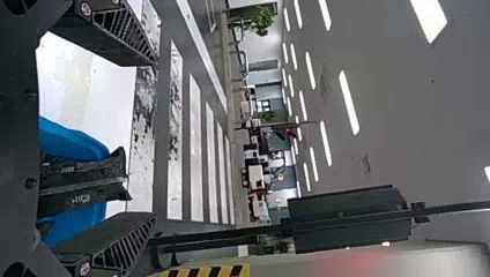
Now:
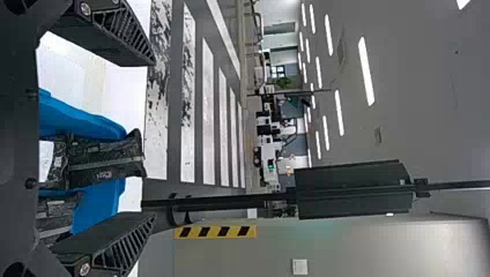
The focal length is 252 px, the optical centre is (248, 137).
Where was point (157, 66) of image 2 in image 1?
[144, 99]
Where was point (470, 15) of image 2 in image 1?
[441, 48]
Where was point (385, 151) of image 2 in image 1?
[374, 179]
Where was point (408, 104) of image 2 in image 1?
[392, 131]
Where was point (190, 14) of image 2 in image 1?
[177, 51]
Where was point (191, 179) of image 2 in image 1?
[178, 216]
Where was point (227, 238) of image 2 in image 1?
out of view
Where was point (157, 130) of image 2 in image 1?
[143, 165]
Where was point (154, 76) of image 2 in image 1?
[140, 110]
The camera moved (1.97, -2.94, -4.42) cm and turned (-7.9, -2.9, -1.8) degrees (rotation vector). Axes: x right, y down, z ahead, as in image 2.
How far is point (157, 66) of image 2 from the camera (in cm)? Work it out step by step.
Match in image 1: (144, 99)
Lens distortion: small
With the camera's turn undone = (144, 99) rotated by (7.9, 2.9, 1.8) degrees = (157, 60)
Shift in y = 60 - 66 = -6 px, too small to triangulate
Depth by eye ≈ 234.5 cm
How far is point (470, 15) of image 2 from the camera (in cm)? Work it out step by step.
Match in image 1: (441, 48)
Lens distortion: small
With the camera's turn undone = (441, 48) rotated by (7.9, 2.9, 1.8) degrees = (479, 9)
Shift in x = 479 - 470 = 9 px, too small to triangulate
Depth by eye ≈ 205.1 cm
